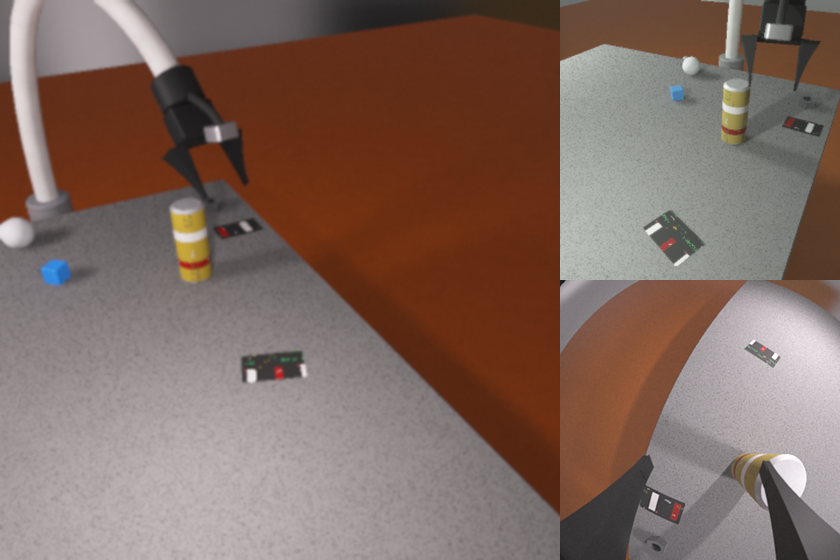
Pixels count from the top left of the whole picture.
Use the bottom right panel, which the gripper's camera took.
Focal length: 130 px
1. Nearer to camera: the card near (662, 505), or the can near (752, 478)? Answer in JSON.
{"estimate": "can"}
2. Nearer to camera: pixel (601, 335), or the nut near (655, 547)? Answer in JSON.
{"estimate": "nut near (655, 547)"}
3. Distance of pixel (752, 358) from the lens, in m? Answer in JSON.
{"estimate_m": 0.260}
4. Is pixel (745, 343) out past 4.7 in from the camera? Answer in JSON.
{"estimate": true}
